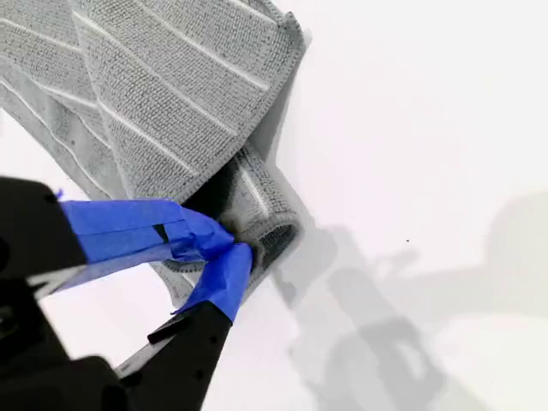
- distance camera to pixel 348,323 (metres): 0.172
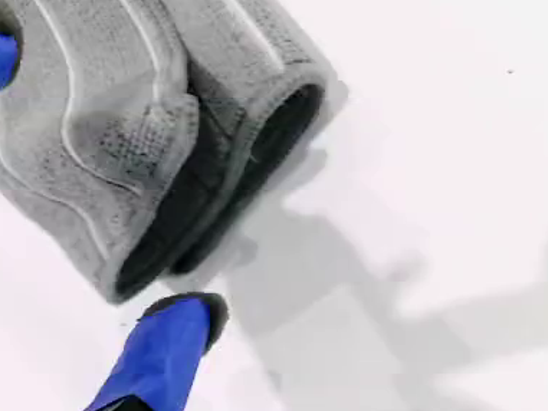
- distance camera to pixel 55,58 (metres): 0.175
